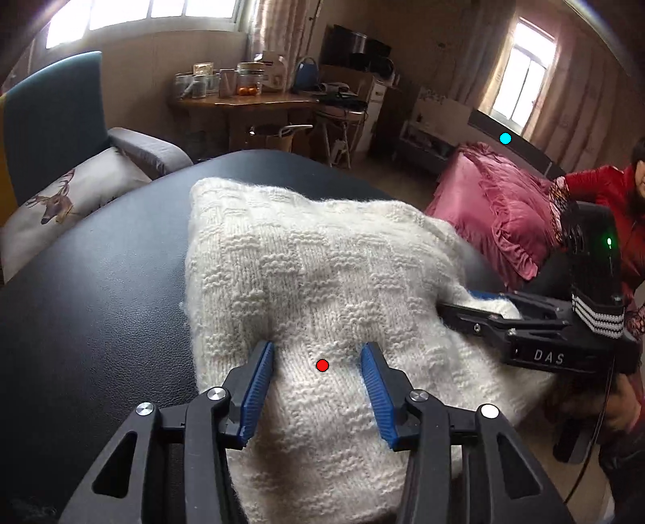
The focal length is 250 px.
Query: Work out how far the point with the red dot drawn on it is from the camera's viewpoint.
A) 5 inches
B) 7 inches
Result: A
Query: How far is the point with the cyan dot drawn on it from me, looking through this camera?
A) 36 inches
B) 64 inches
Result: B
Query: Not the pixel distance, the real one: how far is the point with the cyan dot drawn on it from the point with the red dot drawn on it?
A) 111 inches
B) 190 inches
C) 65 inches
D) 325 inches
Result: A
